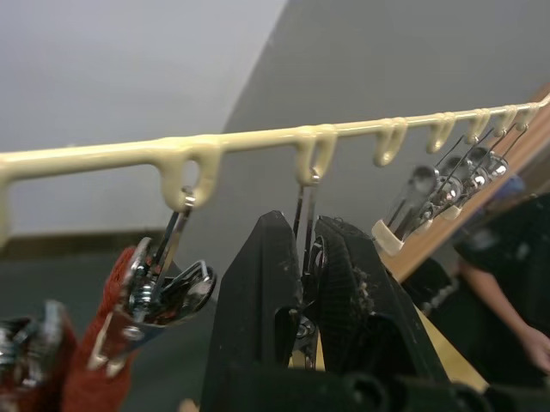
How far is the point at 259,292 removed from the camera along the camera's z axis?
6.6 centimetres

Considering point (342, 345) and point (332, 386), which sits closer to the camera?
point (332, 386)

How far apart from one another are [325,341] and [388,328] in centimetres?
1.8

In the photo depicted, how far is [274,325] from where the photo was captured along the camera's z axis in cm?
6.1

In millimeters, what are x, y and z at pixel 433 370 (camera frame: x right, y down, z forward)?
(28, 29, 60)

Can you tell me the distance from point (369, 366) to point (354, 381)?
2.0 cm

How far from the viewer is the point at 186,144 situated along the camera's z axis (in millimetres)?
82

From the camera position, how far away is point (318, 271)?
0.09 metres

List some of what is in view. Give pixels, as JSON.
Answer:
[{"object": "little metal clips", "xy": [308, 247]}]

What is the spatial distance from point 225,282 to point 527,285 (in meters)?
1.03

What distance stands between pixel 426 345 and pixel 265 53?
3.108ft

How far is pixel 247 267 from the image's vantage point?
7.4 cm

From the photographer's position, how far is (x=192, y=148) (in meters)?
0.08

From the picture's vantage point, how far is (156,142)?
0.08 meters

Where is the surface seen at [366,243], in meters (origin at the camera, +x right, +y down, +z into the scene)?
(0.022, 0.009, 0.081)

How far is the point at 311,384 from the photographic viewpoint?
0.05m

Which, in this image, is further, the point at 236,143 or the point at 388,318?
the point at 236,143
